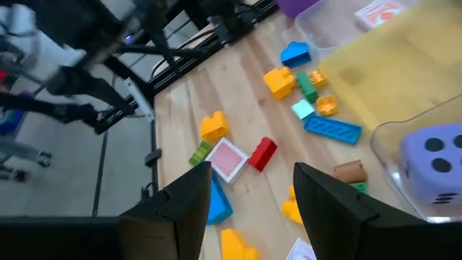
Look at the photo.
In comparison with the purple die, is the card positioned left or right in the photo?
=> left
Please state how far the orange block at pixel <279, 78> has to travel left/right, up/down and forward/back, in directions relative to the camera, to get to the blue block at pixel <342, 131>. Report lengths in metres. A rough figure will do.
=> right by 0.09 m; down by 0.12 m; back by 0.11 m
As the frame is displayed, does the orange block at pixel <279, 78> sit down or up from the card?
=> up
